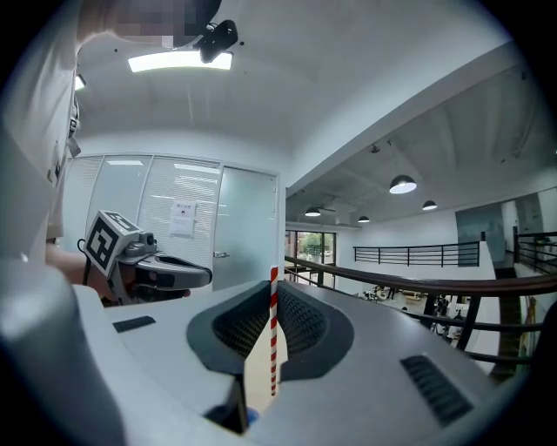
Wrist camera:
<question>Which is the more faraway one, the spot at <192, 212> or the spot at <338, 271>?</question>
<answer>The spot at <192, 212></answer>
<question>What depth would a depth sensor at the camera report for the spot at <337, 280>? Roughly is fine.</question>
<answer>6.5m</answer>
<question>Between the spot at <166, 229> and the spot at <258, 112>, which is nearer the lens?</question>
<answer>The spot at <166, 229></answer>
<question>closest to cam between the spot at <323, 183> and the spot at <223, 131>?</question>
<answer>The spot at <223, 131></answer>
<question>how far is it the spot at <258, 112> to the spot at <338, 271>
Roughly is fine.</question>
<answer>2.9m</answer>
